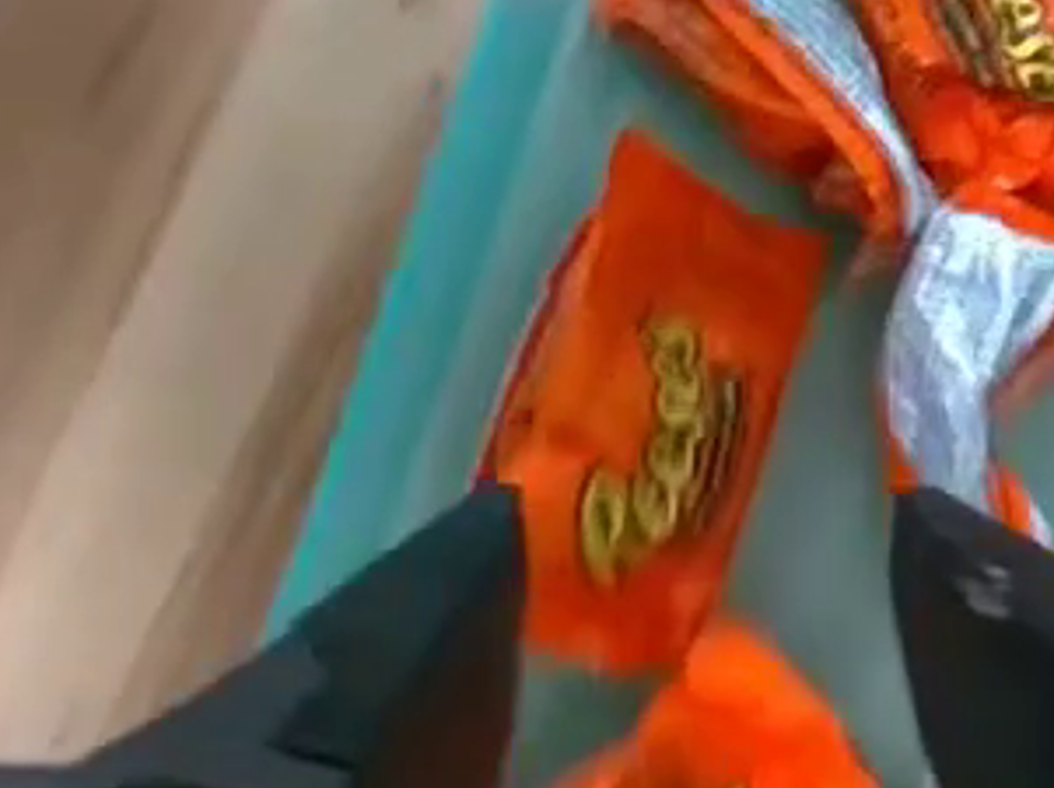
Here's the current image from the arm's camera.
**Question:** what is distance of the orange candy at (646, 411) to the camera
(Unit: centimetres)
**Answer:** It's about 17 centimetres away.

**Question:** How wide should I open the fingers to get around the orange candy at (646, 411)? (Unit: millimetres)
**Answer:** The orange candy at (646, 411): about 41 millimetres.

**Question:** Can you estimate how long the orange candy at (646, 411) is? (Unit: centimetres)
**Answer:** About 8 centimetres, I think.

